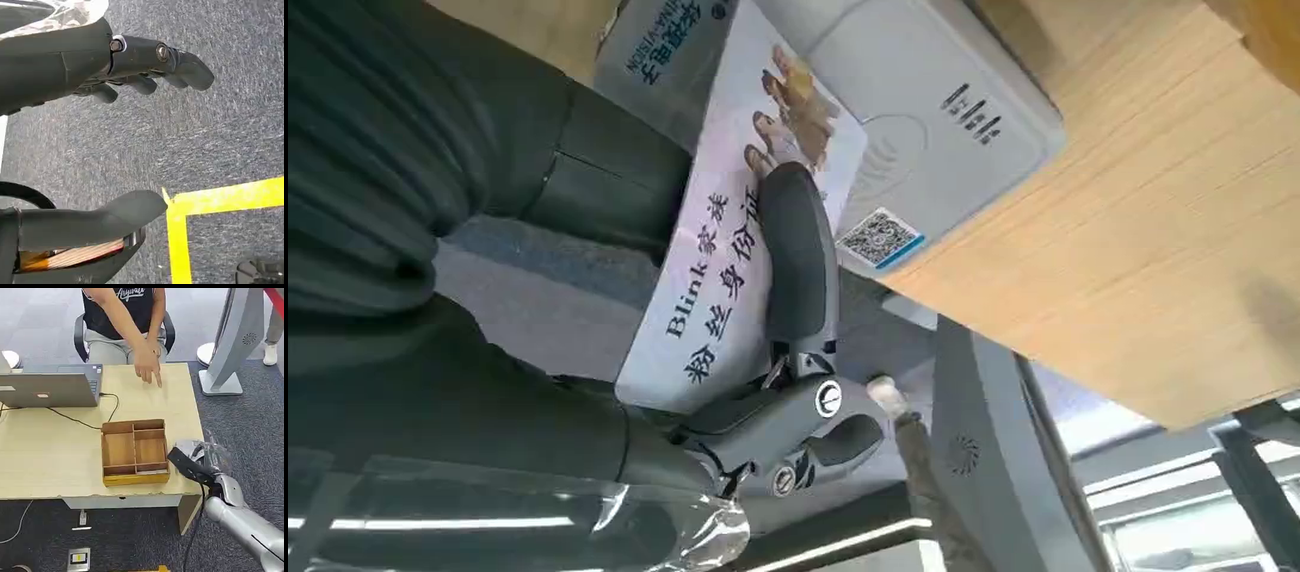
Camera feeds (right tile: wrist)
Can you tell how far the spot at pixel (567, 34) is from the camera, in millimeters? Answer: 143 millimeters
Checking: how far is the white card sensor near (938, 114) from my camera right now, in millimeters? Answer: 147 millimeters
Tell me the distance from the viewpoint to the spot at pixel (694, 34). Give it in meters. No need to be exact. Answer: 0.12 meters
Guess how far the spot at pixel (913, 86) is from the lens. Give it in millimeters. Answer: 139 millimeters
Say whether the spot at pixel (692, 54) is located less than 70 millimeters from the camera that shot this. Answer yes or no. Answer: no
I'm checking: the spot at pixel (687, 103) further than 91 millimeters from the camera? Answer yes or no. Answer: yes
